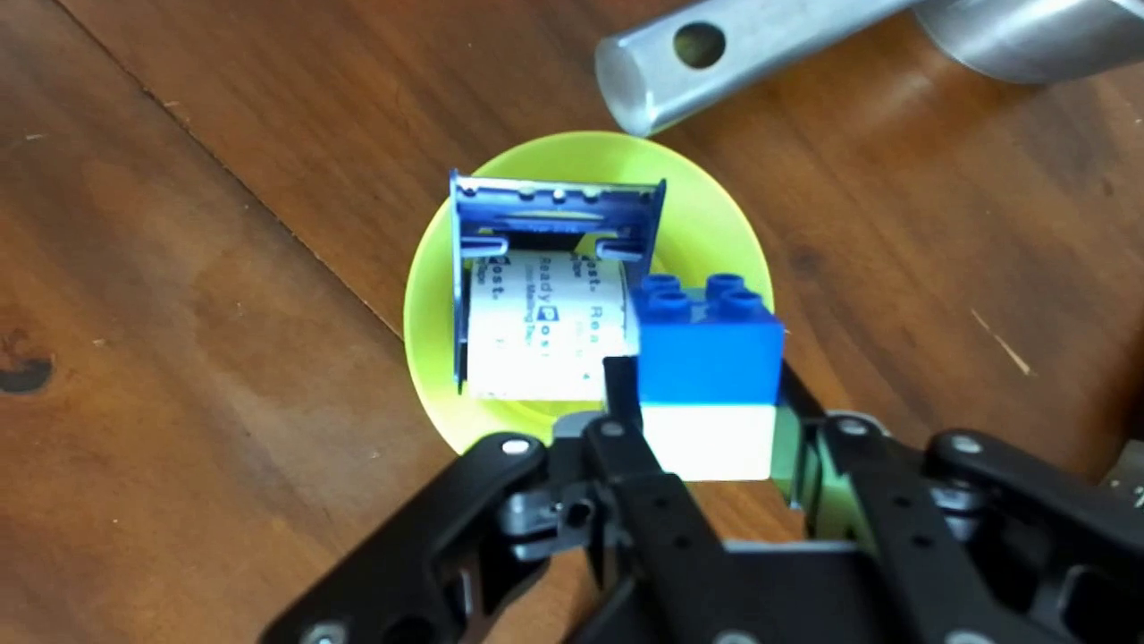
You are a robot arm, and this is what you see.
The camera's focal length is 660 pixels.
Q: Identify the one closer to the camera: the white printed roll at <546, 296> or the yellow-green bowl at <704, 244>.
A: The nearer one is the white printed roll.
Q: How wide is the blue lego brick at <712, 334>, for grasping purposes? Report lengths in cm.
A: That'd be about 3.1 centimeters.
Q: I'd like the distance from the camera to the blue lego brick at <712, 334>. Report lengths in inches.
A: I'd estimate 5.5 inches.
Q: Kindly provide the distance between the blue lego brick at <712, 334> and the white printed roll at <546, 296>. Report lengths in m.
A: I get 0.071 meters.
